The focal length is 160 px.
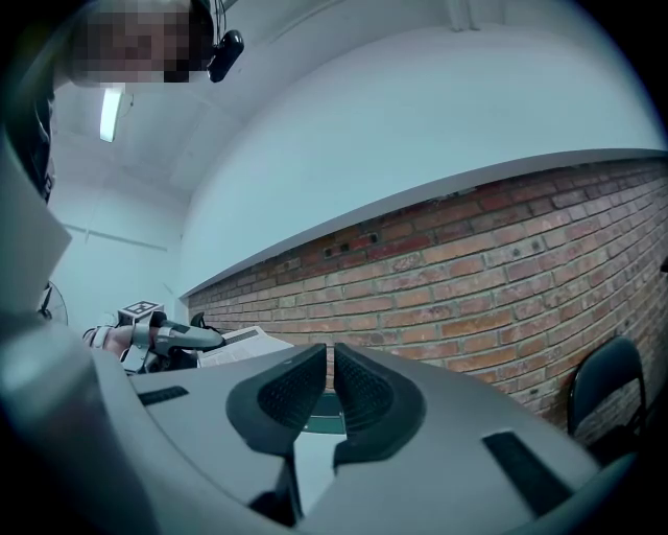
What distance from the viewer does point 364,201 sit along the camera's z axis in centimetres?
48.9

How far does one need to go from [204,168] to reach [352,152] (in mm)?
2689

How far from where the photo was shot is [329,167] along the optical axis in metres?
0.583

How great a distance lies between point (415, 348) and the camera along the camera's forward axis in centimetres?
46.4

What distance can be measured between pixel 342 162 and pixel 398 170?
9.00 inches

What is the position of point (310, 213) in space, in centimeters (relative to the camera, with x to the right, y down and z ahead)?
(-9.6, -21.3, 59.8)

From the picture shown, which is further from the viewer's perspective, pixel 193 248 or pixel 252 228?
pixel 193 248

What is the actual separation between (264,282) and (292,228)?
1.403 feet

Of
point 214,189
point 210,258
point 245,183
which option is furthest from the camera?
point 214,189

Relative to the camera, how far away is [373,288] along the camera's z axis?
1.876 feet

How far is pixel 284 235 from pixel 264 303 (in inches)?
17.52

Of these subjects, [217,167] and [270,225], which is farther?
[217,167]

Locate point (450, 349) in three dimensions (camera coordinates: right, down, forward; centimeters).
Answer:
(37.4, 26.5, 40.9)

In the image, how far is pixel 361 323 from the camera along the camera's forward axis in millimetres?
572

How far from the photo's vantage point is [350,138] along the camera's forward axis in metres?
0.549

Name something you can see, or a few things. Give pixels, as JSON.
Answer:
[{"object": "calculator", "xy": [245, 342]}]

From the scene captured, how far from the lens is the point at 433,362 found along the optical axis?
426mm

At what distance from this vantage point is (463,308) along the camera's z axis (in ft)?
1.352
